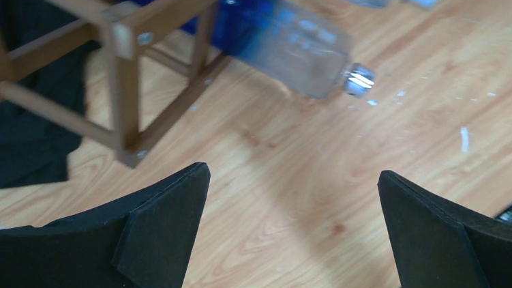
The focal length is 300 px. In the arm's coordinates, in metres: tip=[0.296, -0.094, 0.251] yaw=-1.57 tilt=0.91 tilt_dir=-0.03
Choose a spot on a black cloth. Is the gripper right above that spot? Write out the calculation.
Black cloth: pixel (37, 142)
Going straight down, the gripper lands at: (288, 156)
Error right in the image ≈ -0.301 m
Error up in the image ≈ 0.013 m
Image right, in the arm's axes = (cos(yaw), sin(yaw)) = (cos(-1.57), sin(-1.57)) = (0.001, -1.000)
Image up, in the arm's axes = (-sin(yaw), cos(yaw)) = (1.000, 0.001)
Move = error right · image right + error up · image up = -0.301 · (0.001, -1.000) + 0.013 · (1.000, 0.001) = (0.013, 0.301) m
Target = tip + move = (0.296, -0.094) + (0.013, 0.301) = (0.309, 0.207) m
Distance to move = √(0.013² + 0.301²) = 0.301 m
Lined up (within 0.02 m)? 0.301 ≥ 0.02, so no
